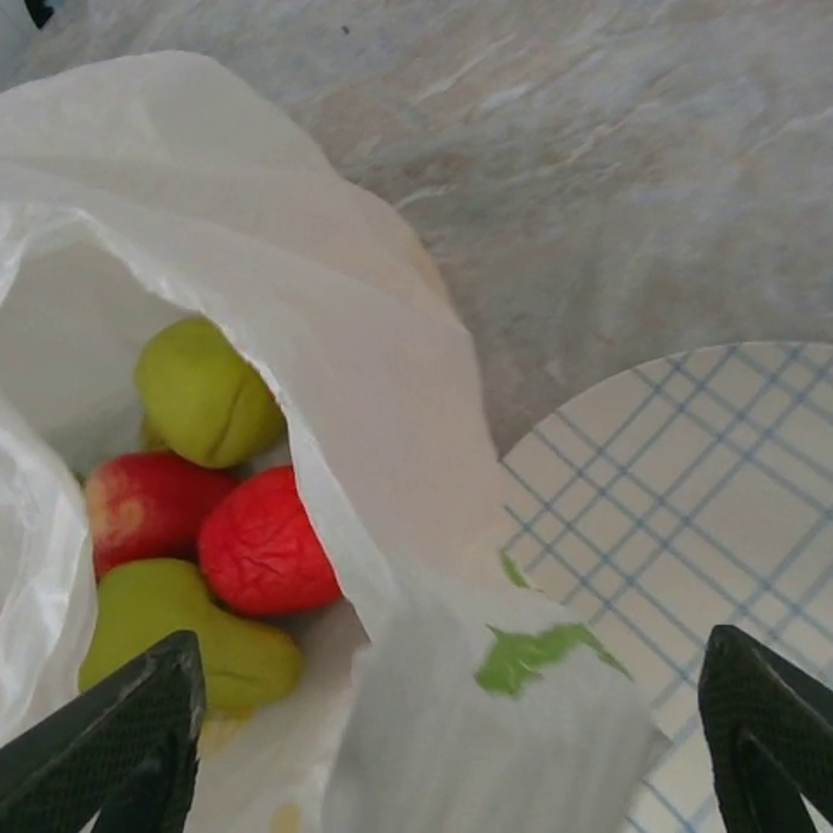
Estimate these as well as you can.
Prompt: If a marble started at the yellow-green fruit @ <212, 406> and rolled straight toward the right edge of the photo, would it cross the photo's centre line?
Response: yes

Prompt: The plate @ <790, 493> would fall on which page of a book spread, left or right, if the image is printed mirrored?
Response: left

